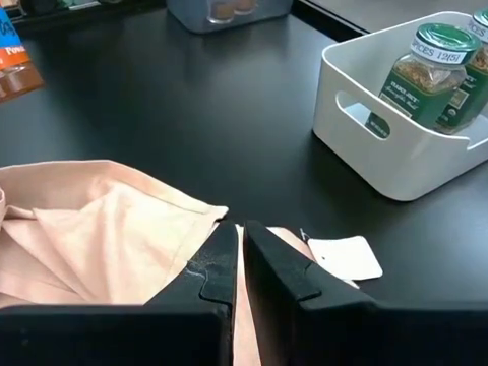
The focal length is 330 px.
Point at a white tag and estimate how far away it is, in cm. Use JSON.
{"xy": [343, 255], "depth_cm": 24.6}
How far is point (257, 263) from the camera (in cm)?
8.4
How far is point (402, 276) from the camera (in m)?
0.239
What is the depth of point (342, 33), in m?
0.471
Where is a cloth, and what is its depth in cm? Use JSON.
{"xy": [76, 233], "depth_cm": 22.5}
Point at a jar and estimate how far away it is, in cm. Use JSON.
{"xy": [426, 76], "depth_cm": 25.7}
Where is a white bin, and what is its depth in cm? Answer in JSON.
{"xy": [406, 163], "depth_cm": 24.8}
